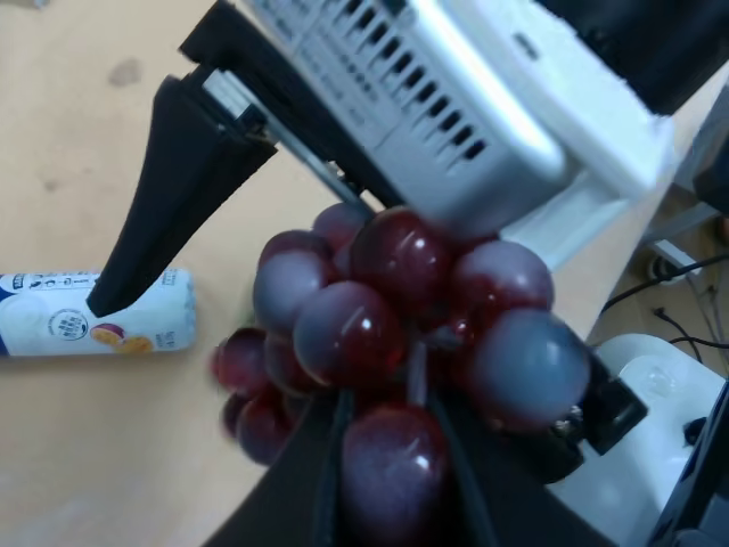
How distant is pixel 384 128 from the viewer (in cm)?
12.0

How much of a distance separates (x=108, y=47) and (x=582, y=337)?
0.387 meters

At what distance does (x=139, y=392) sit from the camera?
436mm

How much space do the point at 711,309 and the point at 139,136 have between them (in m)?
1.388

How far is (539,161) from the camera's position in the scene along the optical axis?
0.112 metres

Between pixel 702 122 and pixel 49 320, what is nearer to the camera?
pixel 49 320

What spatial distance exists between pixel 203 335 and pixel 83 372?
74mm

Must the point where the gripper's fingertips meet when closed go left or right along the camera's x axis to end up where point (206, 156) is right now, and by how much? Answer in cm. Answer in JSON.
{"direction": "left", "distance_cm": 4.3}

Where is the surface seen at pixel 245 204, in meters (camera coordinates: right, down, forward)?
(-0.083, -0.048, 0.474)

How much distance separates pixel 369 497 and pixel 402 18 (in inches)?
2.91

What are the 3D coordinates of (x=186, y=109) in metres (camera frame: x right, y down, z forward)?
(-0.043, -0.040, 0.167)

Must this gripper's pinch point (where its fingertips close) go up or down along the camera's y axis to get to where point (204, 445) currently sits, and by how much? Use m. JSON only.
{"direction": "down", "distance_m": 0.078}

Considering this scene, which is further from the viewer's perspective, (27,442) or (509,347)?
(27,442)

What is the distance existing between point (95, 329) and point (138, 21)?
231 mm

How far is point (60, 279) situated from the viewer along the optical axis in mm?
401

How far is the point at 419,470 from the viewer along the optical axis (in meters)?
0.087

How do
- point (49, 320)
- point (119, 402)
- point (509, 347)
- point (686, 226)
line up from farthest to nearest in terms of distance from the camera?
point (686, 226), point (119, 402), point (49, 320), point (509, 347)

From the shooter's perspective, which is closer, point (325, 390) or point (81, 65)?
point (325, 390)

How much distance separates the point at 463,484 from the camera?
8.5 cm

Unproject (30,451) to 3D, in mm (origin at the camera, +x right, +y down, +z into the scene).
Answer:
(-201, 105, 418)

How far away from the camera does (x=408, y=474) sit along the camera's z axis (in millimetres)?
86

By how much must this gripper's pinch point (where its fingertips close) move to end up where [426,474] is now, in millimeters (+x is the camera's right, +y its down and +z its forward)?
(4, -3, -33)

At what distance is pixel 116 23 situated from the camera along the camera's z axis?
48.9 centimetres

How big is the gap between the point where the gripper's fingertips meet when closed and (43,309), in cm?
32.7

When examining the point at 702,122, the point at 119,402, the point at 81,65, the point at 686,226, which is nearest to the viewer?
the point at 119,402

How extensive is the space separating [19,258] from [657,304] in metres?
1.354

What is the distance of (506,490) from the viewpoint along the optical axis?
0.083 metres
